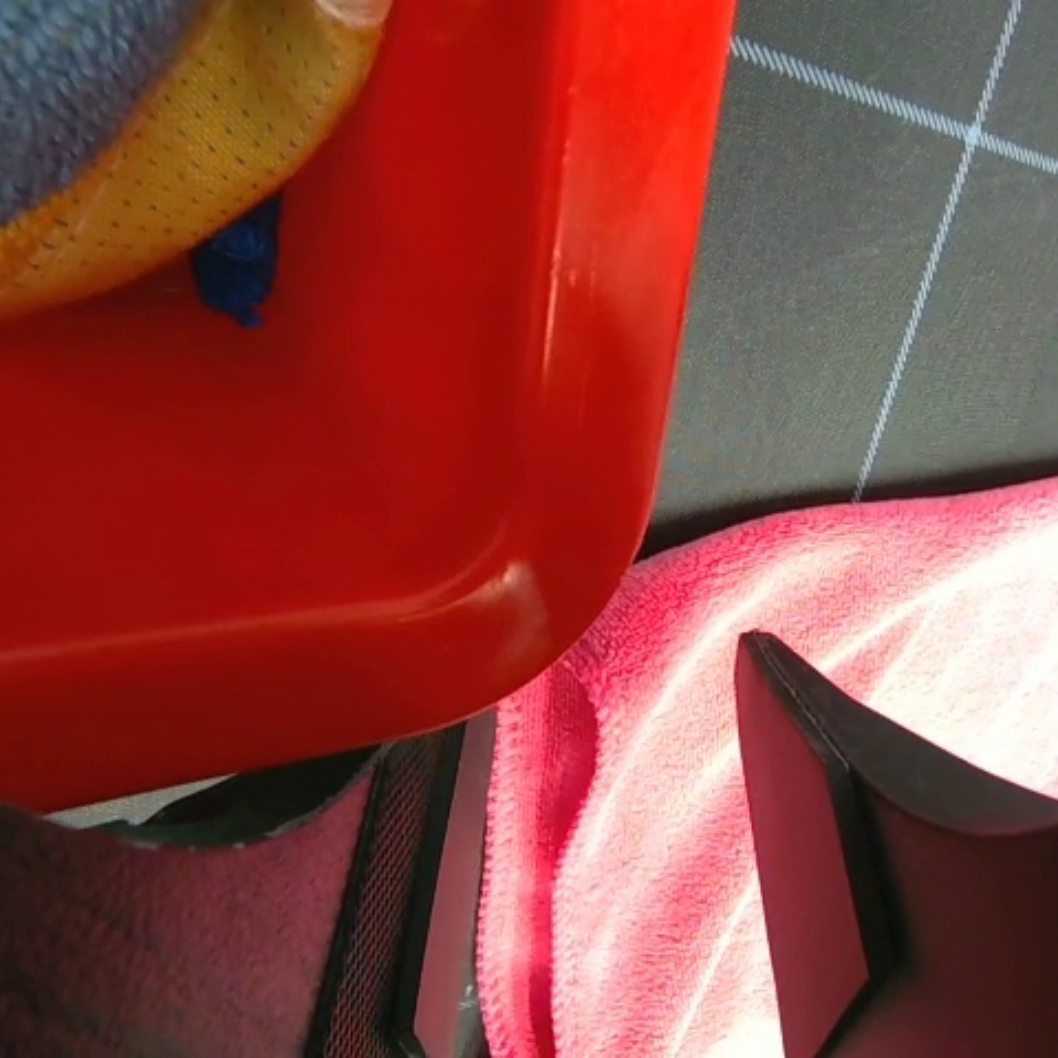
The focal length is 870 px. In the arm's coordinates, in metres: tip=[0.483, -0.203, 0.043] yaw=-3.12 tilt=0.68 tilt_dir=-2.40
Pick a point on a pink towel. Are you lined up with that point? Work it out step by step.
Pink towel: pixel (1037, 627)
Where the gripper would land if it went straight down: (556, 585)
Offset right in the image ~ 0.165 m
Offset up in the image ~ -0.062 m
Image right, in the arm's axes = (cos(yaw), sin(yaw)) = (cos(-3.12), sin(-3.12)) = (-1.000, -0.022)
Image up, in the arm's axes = (-sin(yaw), cos(yaw)) = (0.022, -1.000)
Move = offset right * image right + offset up * image up = 0.165 * (-1.000, -0.022) + (-0.062) * (0.022, -1.000) = (-0.166, 0.058) m
Goal = tip + move = (0.483, -0.203) + (-0.166, 0.058) = (0.317, -0.145) m
Length of the move = sqrt((-0.166)**2 + 0.058**2) = 0.176 m
Lined up (within 0.02 m)? 0.176 >= 0.02, so no
